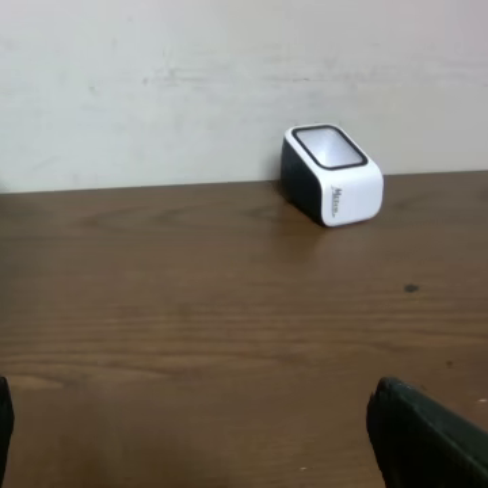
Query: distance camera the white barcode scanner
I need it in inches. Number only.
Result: 19
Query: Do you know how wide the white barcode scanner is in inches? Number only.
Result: 5
